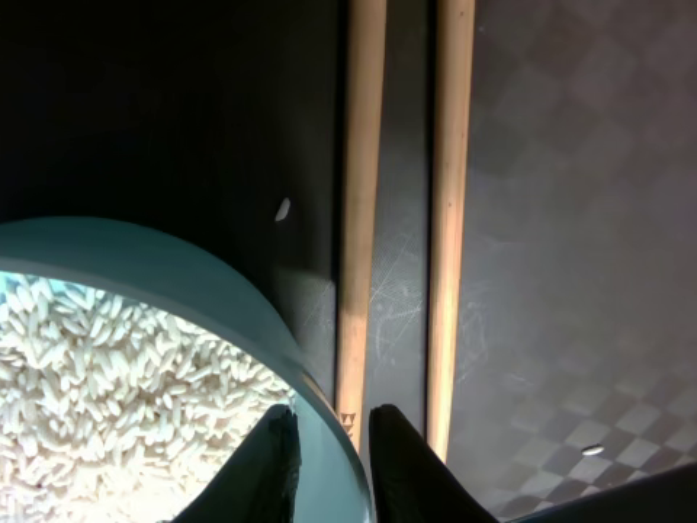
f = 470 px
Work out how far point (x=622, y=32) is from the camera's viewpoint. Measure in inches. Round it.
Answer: Roughly 4 in.
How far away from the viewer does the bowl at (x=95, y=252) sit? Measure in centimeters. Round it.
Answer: About 8 cm from the camera.
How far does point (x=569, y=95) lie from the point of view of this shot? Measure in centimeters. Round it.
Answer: Approximately 11 cm.
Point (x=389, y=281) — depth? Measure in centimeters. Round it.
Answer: 12 cm, roughly.
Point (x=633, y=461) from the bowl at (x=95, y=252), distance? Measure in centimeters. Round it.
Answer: 18 cm
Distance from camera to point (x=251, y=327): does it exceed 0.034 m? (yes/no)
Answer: Yes
